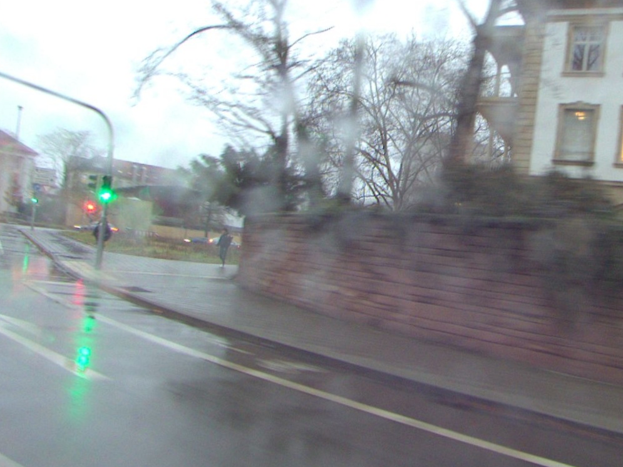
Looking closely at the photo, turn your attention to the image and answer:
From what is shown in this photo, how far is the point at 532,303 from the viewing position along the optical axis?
10.2 metres

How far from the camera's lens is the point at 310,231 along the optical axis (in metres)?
15.6

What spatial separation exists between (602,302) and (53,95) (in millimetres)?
17933

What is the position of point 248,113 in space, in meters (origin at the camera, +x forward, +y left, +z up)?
(21.57, 2.00, 3.85)

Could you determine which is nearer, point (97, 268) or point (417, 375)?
point (417, 375)

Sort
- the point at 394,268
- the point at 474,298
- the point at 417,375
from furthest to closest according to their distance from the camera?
the point at 394,268 > the point at 474,298 > the point at 417,375

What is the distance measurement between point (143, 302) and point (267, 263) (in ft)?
16.2

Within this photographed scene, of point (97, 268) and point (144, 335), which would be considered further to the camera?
point (97, 268)

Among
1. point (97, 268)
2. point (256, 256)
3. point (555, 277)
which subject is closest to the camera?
point (555, 277)

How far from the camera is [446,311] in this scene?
38.2 ft

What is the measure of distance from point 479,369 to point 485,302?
6.24ft

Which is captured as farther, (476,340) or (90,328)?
(476,340)

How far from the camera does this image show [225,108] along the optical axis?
23610mm

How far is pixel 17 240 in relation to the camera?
5666 centimetres

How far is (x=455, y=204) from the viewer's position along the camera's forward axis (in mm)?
12224

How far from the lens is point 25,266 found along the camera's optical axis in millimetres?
57087

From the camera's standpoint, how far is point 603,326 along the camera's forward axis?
30.4 feet

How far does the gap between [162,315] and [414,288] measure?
5.30m

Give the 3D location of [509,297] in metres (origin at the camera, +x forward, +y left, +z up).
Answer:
(10.53, -3.50, -1.07)

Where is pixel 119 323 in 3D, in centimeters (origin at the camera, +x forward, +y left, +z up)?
(1090, 315, -148)

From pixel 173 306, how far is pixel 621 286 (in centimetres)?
926

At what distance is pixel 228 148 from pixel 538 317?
50.4ft

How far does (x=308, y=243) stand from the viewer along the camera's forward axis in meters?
15.5
